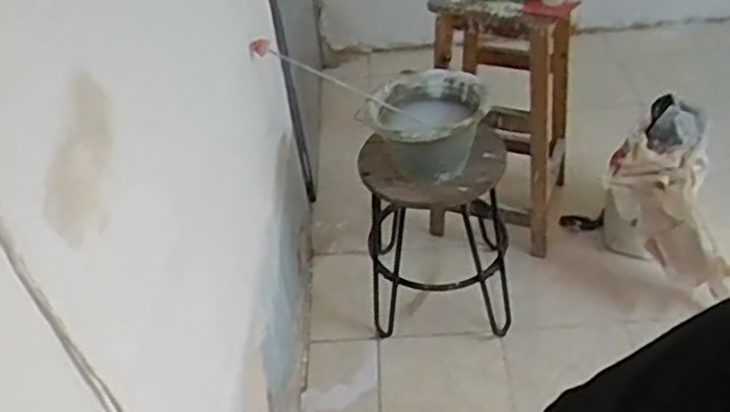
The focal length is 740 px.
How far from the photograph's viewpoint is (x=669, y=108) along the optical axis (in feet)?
5.494

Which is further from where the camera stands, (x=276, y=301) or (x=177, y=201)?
(x=276, y=301)

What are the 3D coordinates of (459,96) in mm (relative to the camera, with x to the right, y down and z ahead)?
(190, -219, 1478)

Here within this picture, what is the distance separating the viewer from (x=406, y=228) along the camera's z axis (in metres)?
1.860

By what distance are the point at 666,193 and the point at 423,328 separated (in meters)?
0.615

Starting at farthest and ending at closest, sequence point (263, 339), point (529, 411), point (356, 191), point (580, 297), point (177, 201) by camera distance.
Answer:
point (356, 191) > point (580, 297) > point (529, 411) > point (263, 339) > point (177, 201)

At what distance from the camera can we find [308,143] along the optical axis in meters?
1.950

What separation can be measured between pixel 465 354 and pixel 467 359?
0.015m

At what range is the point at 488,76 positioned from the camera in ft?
5.968

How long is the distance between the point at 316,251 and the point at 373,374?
40.6 cm

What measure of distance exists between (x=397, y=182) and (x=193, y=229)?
446 mm

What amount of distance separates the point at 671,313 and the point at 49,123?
1.397 meters

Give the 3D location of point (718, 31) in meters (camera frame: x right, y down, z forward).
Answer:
(1.241, -0.611, 2.584)

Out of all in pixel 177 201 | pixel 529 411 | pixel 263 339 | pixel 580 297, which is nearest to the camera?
pixel 177 201

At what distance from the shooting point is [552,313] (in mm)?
1656

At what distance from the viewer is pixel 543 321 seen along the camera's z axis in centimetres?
163.5

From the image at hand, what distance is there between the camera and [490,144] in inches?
60.63

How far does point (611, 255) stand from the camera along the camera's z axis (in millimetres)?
1819

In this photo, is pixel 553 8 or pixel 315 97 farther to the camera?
pixel 315 97

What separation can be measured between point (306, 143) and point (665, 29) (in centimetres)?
138.2

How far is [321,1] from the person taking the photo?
7.664 ft

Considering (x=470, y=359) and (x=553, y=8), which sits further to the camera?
(x=470, y=359)

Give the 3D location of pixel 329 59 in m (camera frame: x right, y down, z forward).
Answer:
(-0.120, -0.496, 2.500)
